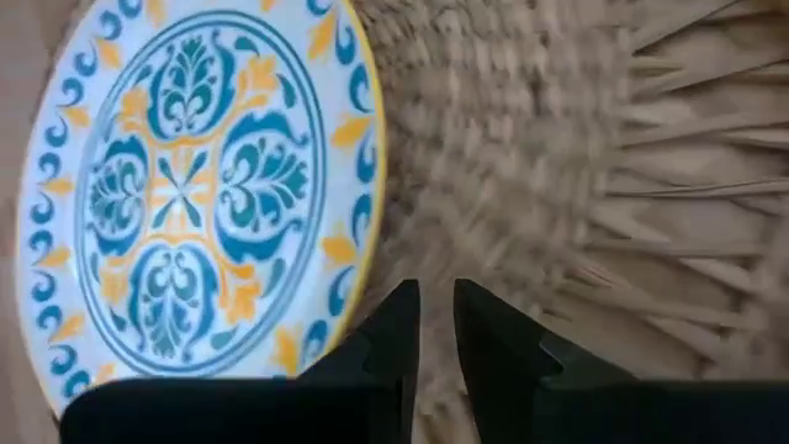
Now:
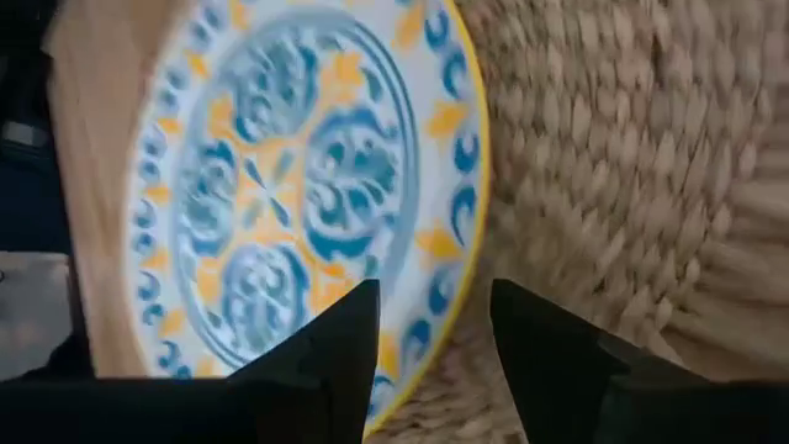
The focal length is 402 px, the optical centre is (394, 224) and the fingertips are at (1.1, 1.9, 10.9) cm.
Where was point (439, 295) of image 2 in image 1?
[337, 297]
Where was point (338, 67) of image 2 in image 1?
[254, 71]
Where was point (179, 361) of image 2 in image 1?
[75, 367]
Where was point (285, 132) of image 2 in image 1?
[199, 131]
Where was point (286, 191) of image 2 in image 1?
[198, 191]
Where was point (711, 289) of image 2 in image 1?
[571, 294]
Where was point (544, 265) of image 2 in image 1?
[436, 270]
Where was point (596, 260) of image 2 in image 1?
[480, 266]
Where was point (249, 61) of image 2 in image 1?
[165, 55]
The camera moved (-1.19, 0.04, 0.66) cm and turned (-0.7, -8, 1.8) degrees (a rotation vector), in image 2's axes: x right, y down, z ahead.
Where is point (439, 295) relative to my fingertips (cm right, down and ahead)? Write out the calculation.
In image 1: (337, 297)
Lens distortion: small
Corrected for the turn = (337, 297) rotated by (0.7, 8, -1.8) degrees = (396, 292)
Disparity in x = 396 - 439 = -43 px
Pixels from centre = 396 - 394 = 2 px
Depth = (focal length · move right - pixels from centre · move ahead) / disparity = (402 · (-1.19) - 2 · 0.66) / (-43) = (-478.38 - 1.32) / (-43) = -479.7 / (-43) = 11.2 cm
Right of the camera = (x - centre x) · depth / focal length = (439 - 394) · 11.2 / 402 = 1.3 cm
Down from the camera = (y - centre y) · depth / focal length = (295 - 224) · 11.2 / 402 = 2.0 cm
Offset = (right, down, depth) - fingertips = (1.3, 2.0, 11.2) - (1.1, 1.9, 10.9) = (0.2, 0.1, 0.3) cm
Would the fingertips close on that exact spot? yes
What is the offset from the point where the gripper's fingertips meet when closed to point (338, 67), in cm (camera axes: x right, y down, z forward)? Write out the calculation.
In image 1: (254, 71)
Lens distortion: small
Corrected for the turn = (254, 71) rotated by (0.7, 8, -1.8) degrees = (309, 75)
Disparity in x = 309 - 338 = -29 px
Pixels from centre = 309 - 394 = -85 px
Depth = (focal length · move right - pixels from centre · move ahead) / disparity = (402 · (-1.19) - (-85) · 0.66) / (-29) = (-478.38 - (-56.1)) / (-29) = -422.28 / (-29) = 14.6 cm
Right of the camera = (x - centre x) · depth / focal length = (338 - 394) · 14.6 / 402 = -2.0 cm
Down from the camera = (y - centre y) · depth / focal length = (67 - 224) · 14.6 / 402 = -5.7 cm
Offset = (right, down, depth) - fingertips = (-2.0, -5.7, 14.6) - (1.1, 1.9, 10.9) = (-3.1, -7.6, 3.7) cm
Would the fingertips close on that exact spot? no
